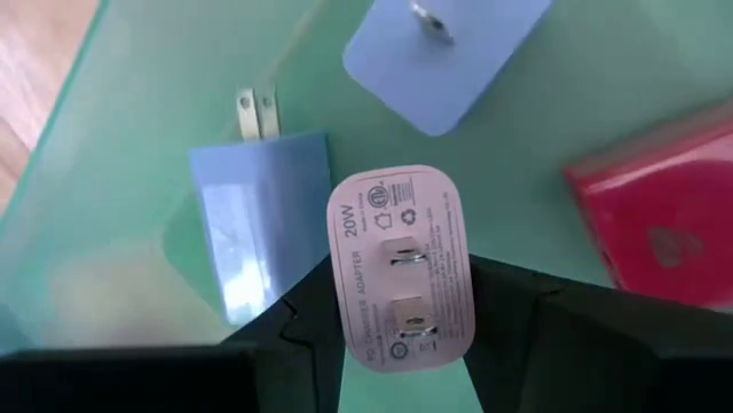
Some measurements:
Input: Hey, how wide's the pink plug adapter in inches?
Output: 1.1 inches.
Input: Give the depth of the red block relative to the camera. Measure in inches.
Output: 3.6 inches.
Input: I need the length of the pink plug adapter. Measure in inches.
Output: 1.7 inches.
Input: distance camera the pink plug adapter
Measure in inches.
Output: 3.2 inches.
